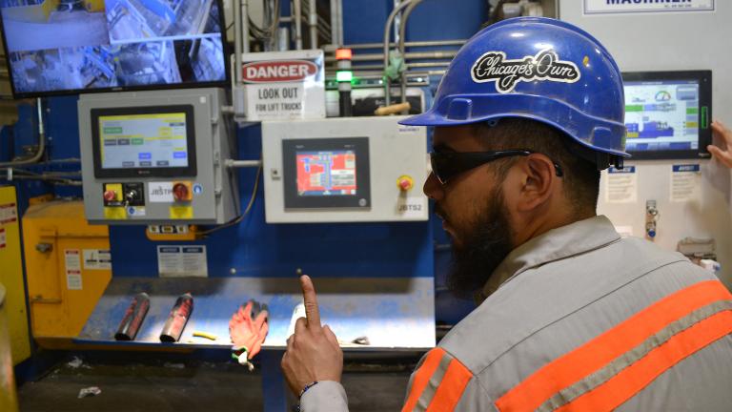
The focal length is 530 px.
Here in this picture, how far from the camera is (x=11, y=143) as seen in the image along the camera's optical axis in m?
3.69

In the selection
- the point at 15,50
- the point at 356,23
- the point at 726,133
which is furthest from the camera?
the point at 356,23

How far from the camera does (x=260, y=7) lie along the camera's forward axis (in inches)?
97.9

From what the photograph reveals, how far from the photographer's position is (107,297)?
255 cm

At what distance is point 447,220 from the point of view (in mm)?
1159

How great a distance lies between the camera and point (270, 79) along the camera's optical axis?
2.31 metres

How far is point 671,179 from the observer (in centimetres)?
225

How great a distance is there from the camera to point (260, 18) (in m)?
2.50

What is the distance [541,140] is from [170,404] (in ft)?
9.67

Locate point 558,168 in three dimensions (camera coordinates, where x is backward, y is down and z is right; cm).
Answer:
(-102, -7, 37)

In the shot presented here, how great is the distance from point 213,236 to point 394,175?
3.10ft

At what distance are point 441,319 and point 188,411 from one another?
165 centimetres

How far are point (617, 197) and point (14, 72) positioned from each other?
291 centimetres

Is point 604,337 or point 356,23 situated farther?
point 356,23

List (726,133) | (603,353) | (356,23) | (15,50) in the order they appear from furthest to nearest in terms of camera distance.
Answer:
(356,23) > (15,50) > (726,133) > (603,353)

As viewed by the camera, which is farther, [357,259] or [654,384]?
[357,259]

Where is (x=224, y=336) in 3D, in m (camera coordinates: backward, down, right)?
(-2.32, 0.57, -0.62)

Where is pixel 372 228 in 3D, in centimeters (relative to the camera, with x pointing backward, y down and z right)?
(-246, 10, 3)

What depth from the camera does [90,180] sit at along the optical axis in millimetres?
2400

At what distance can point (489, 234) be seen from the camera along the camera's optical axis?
3.50 feet

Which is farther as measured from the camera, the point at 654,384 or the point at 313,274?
the point at 313,274

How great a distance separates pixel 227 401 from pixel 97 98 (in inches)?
75.0

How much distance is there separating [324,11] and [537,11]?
1295 mm
